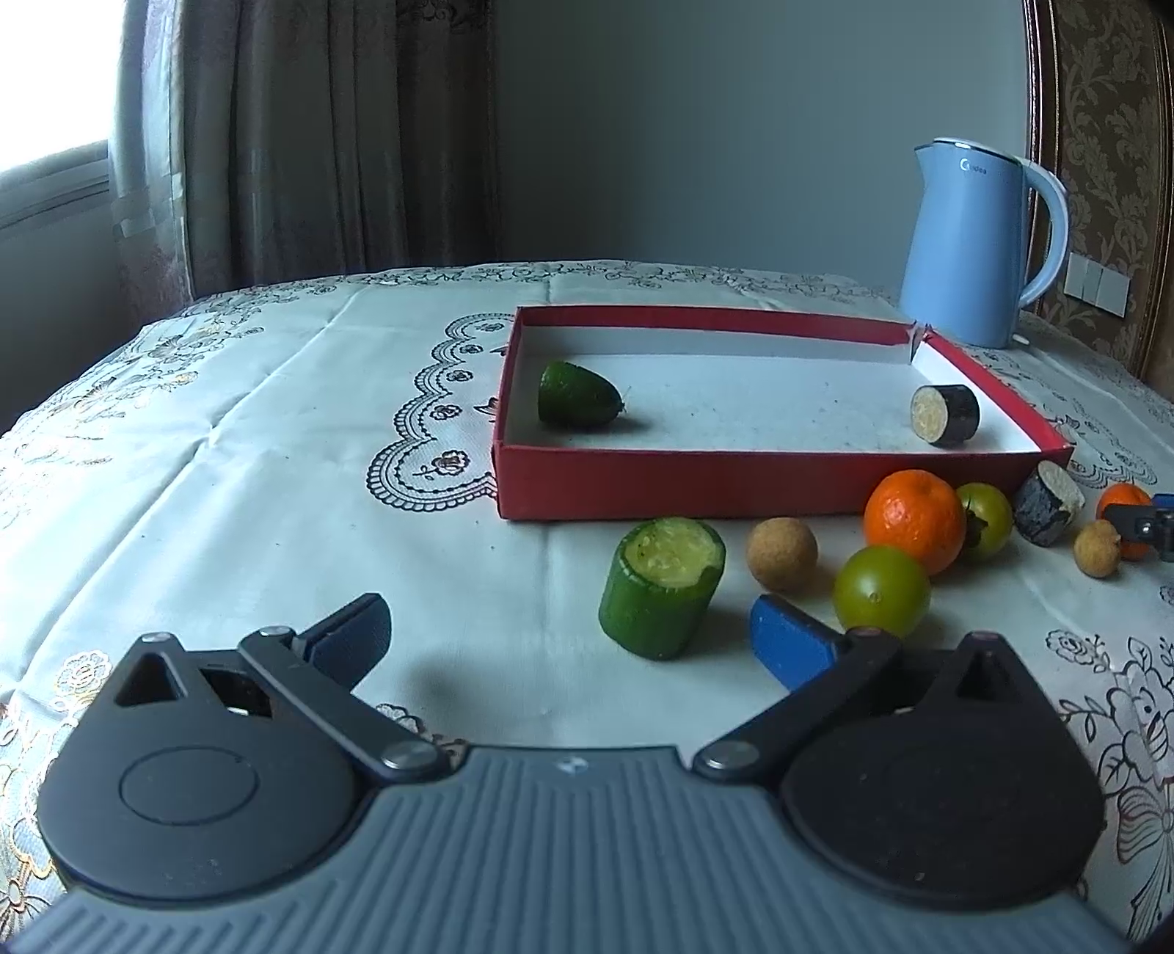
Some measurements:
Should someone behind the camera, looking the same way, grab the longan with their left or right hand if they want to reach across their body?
left
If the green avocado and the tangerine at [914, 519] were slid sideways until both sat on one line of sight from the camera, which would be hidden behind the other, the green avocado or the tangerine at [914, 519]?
the green avocado
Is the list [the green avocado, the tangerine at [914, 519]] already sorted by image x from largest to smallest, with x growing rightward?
no
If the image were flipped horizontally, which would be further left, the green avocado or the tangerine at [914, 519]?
the tangerine
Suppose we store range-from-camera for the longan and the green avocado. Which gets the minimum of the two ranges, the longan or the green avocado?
the longan
